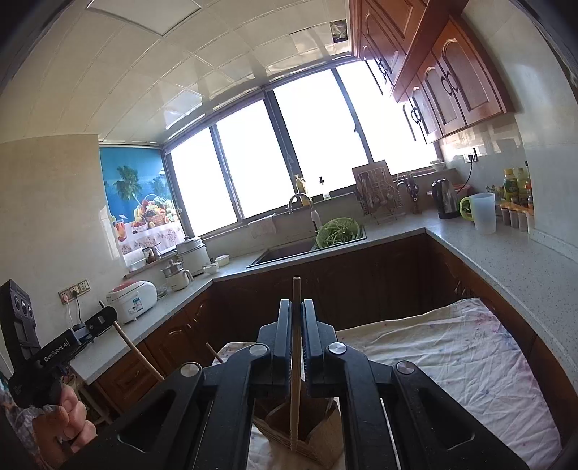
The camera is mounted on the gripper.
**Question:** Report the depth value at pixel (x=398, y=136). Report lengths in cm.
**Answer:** approximately 158.2 cm

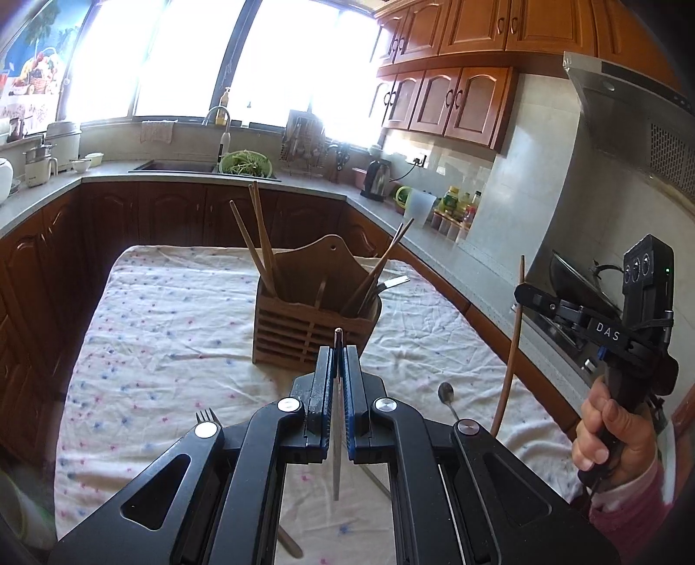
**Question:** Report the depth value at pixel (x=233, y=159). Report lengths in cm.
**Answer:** approximately 133.9 cm

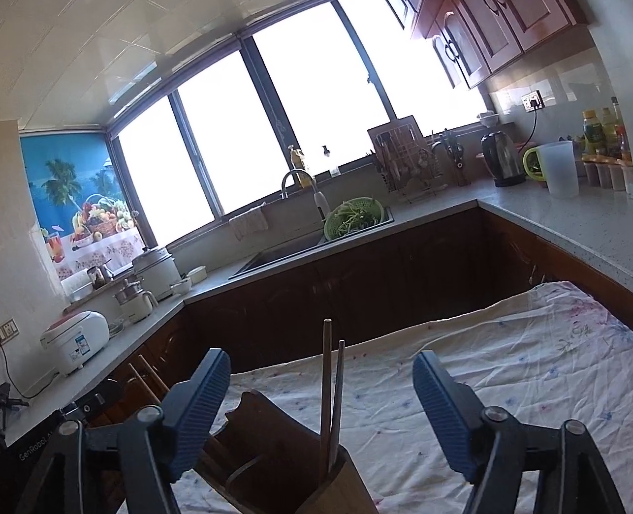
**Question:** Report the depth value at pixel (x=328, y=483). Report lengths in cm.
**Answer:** approximately 16.0 cm

